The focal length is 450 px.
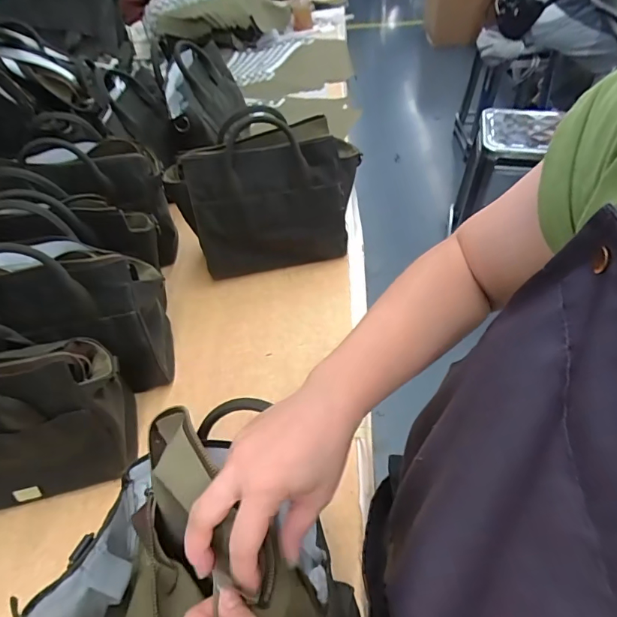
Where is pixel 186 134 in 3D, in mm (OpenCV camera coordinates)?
(-231, -329, 854)

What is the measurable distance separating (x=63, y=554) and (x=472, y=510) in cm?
47.6

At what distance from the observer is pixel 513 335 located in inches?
9.57

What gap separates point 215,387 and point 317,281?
0.243 metres

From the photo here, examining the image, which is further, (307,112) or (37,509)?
(307,112)

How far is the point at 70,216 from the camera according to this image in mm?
579

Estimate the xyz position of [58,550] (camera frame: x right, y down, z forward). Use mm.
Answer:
(-277, 268, 499)

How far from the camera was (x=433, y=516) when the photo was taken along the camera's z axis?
0.264m

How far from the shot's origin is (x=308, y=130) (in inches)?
26.28

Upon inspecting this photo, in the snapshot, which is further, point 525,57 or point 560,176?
point 525,57

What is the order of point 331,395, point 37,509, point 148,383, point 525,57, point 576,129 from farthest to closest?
point 525,57
point 148,383
point 37,509
point 331,395
point 576,129

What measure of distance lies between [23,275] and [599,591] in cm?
56.3

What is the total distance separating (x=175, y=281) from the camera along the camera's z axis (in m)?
0.764

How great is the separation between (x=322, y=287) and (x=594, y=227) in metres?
0.547

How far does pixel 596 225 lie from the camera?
197 millimetres

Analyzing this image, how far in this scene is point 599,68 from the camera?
180.7 cm

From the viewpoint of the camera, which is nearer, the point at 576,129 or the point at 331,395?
the point at 576,129

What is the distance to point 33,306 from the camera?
20.38 inches

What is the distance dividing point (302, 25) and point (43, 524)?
1598mm

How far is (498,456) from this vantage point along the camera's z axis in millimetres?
219

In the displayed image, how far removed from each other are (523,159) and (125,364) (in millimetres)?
1307

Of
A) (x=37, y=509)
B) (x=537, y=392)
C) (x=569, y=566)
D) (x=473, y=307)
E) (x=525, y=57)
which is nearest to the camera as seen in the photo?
(x=569, y=566)

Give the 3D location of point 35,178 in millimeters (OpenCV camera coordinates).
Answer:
(-343, -164, 566)
